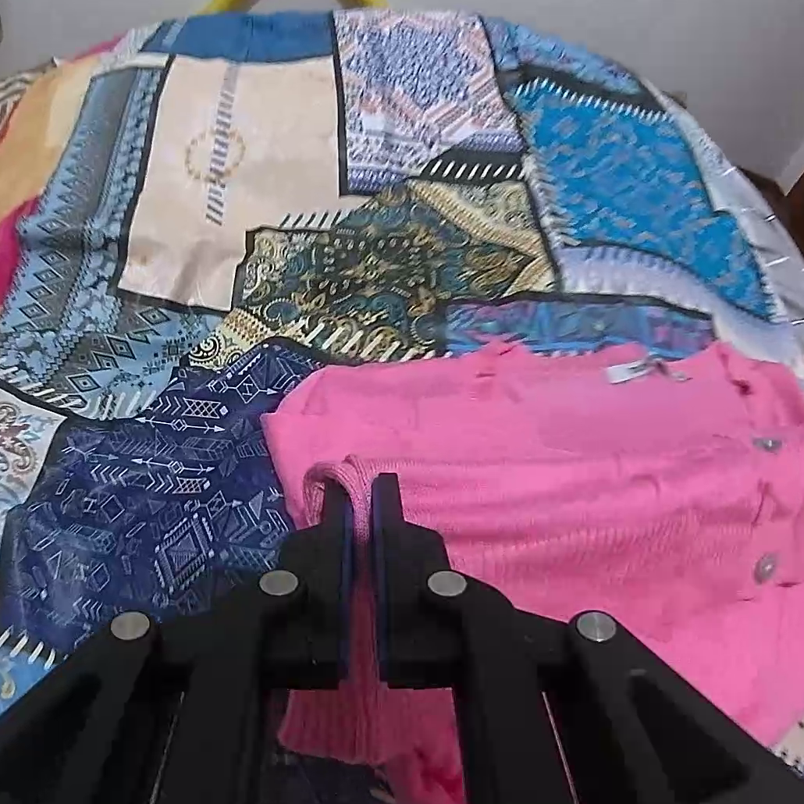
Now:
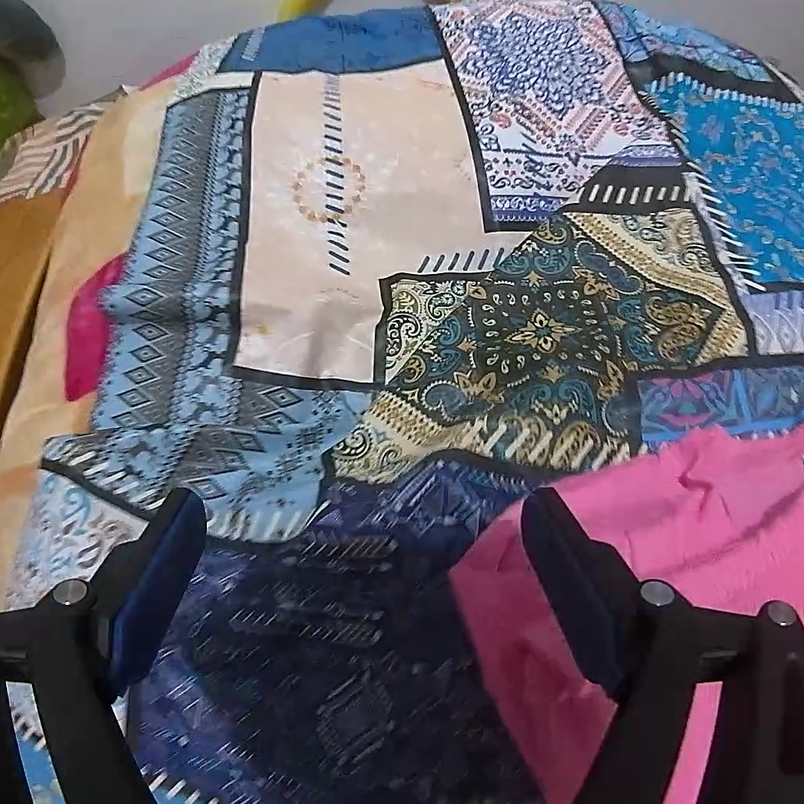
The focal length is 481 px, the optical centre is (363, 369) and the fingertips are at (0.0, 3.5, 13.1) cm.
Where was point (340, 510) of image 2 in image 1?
[185, 382]
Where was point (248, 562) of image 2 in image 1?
[110, 433]
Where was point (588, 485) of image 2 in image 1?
[387, 369]
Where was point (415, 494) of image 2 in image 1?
[244, 366]
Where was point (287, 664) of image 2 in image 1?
[135, 515]
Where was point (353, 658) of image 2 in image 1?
[187, 503]
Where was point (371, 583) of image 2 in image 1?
[206, 441]
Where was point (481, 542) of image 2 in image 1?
[289, 395]
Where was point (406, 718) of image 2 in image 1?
[224, 545]
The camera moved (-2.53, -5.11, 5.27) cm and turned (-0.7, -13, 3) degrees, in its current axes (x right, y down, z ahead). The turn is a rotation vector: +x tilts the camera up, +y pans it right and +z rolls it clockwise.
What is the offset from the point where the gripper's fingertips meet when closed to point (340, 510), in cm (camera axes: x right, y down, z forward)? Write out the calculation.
In image 1: (185, 382)
Lens distortion: small
Corrected for the turn = (185, 382) rotated by (0.7, 13, -3) degrees = (302, 382)
Shift in y = 382 - 510 = -128 px
Pixels from centre = 382 - 369 = 13 px
Depth = (focal length × move down - pixels from centre × move ahead) / shift = (481 × (-5.11) - 13 × 5.27) / (-128) = (-2457.91 - 68.51) / (-128) = -2526.42 / (-128) = 19.7 cm
Right of the camera ≈ -1.0 cm
Down from the camera ≈ 6.0 cm
From the fingertips = (right, down, depth) - fingertips = (-1.0, 6.0, 19.7) - (0.0, 3.5, 13.1) = (-1.0, 2.5, 6.6) cm
Between the fingers? no
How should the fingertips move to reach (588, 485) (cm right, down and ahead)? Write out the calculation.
In image 1: (387, 369)
Lens distortion: too large to triangulate
Depth ≈ 16.8 cm
Right of the camera ≈ 8.7 cm
Down from the camera ≈ 4.5 cm
From the fingertips = (right, down, depth) - fingertips = (8.7, 4.5, 16.8) - (0.0, 3.5, 13.1) = (8.7, 1.0, 3.7) cm
Between the fingers? no
